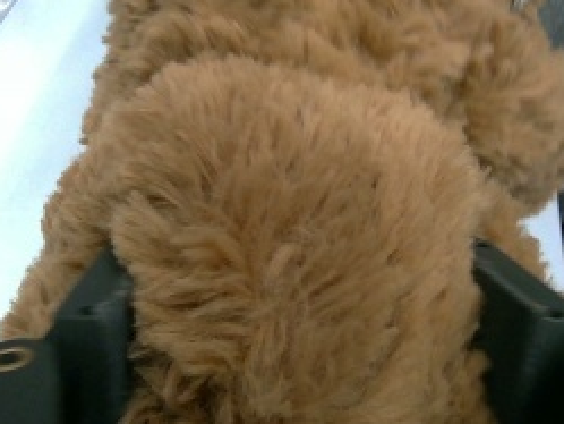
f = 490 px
A straight line from the surface at (470, 5) to the surface at (329, 130) would be 65 mm long.
The surface at (306, 225) has a depth from the camera of 80 mm.
The distance from the surface at (66, 148) to the surface at (306, 225) is 179 mm.
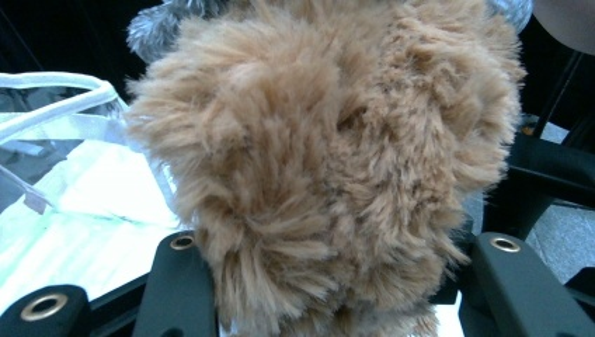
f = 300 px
A straight line from the surface at (358, 172) to the surface at (25, 86) would be 287 mm long.
The surface at (89, 157) has a depth from the camera of 461 mm.
The distance from the surface at (62, 170) to the surface at (199, 149) is 494 mm.
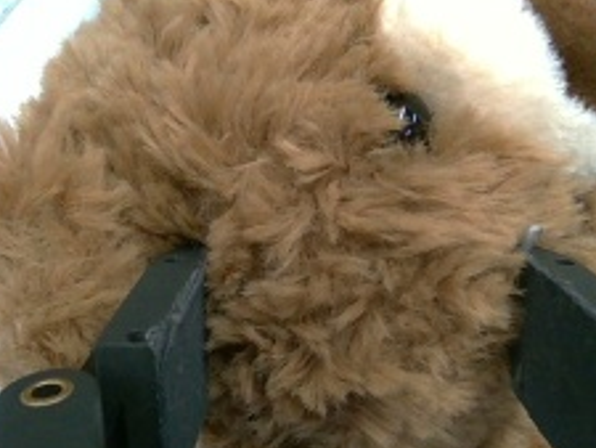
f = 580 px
A straight line from the surface at (464, 364) to the surface at (544, 200) would be 29 mm long.
The surface at (160, 266) has a depth from the camera of 87 mm.
The distance from the surface at (409, 290) to the surface at (345, 284) is 10 mm.
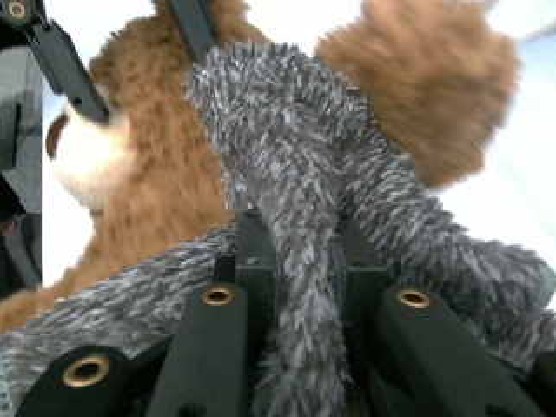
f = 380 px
A straight line from the surface at (169, 226) to the surface at (318, 219) would be 65 mm long.
The surface at (275, 51) has a depth from the camera of 128 mm.
The distance from the surface at (9, 59) to the surface at (77, 56) is 1724 mm.
